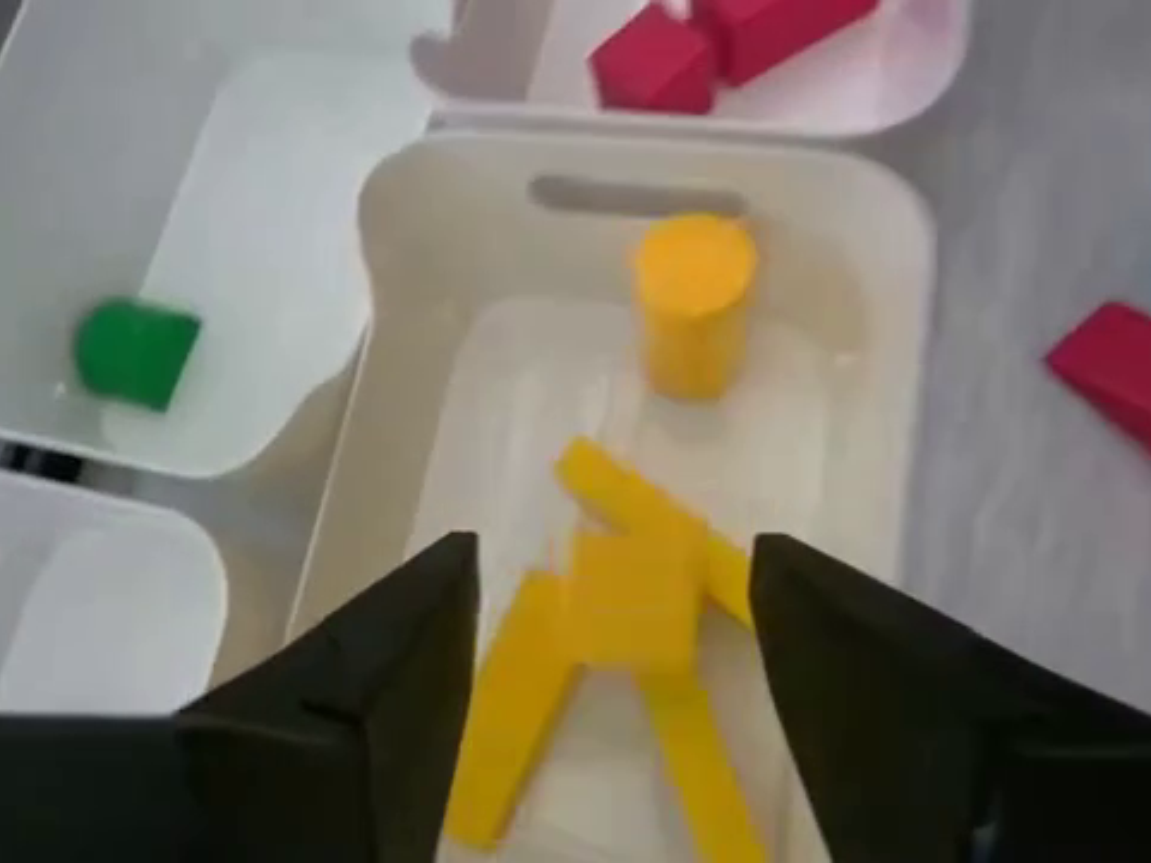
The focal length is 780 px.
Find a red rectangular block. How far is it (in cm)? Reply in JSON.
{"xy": [768, 39], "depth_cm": 25.6}
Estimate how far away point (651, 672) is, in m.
0.208
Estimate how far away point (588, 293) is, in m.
0.257
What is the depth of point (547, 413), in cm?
25.6
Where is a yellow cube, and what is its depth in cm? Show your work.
Pixel: (629, 612)
Endpoints: (627, 668), (634, 534)
Size in the image = sqrt((634 - 627)^2 + (668 - 534)^2) = 134 px
True size ≈ 3.6 cm
Distance from the camera = focal length * true size / size in the image = 780 * 3.6 / 134 = 21.0 cm
